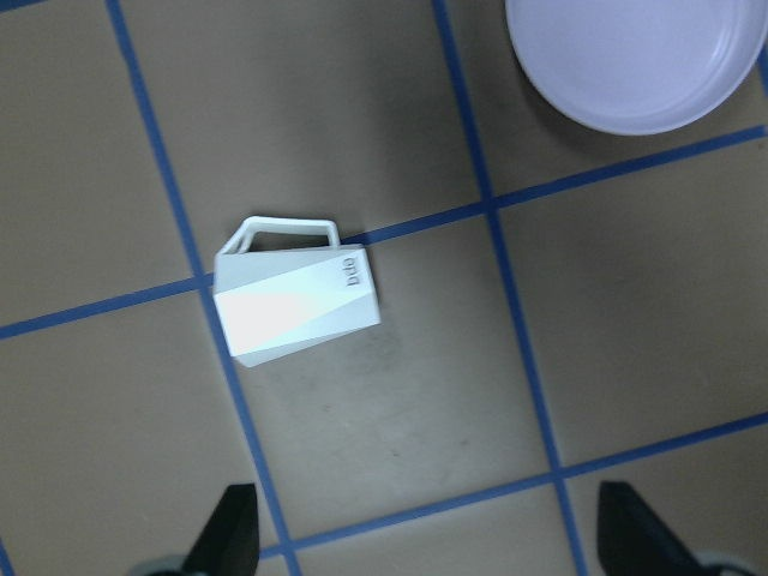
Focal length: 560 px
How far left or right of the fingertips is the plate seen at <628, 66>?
174 mm right, roughly.
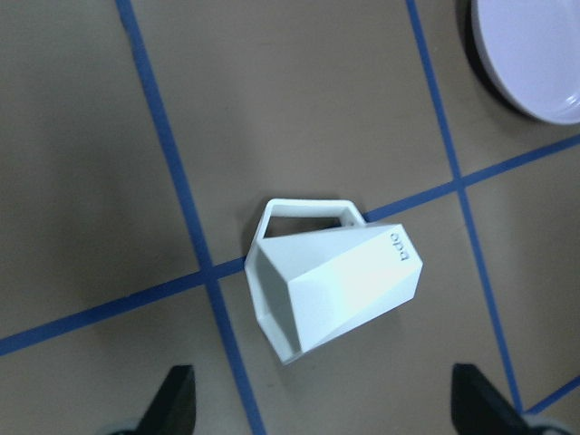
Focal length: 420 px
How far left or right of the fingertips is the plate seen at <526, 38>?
219 mm right, roughly.
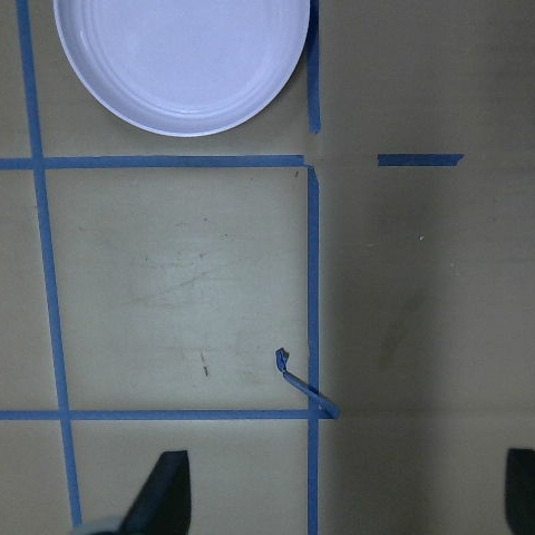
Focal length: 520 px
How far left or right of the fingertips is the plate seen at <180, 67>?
120 mm left, roughly.
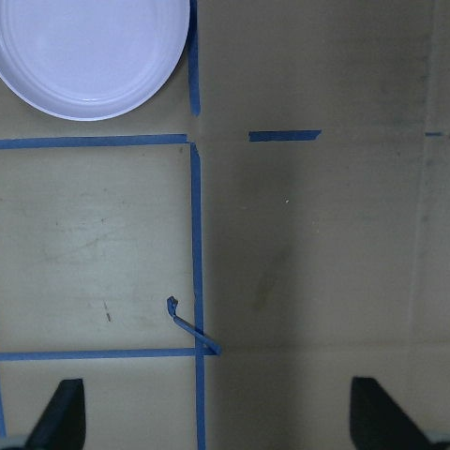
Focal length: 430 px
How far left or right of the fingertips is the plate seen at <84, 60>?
112 mm left, roughly.
